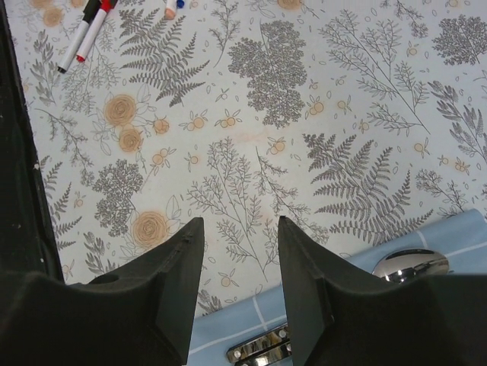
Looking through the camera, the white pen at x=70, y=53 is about 366 millimetres away.
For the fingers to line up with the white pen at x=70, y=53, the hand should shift 215 millimetres to the left.
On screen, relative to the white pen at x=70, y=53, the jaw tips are lower.
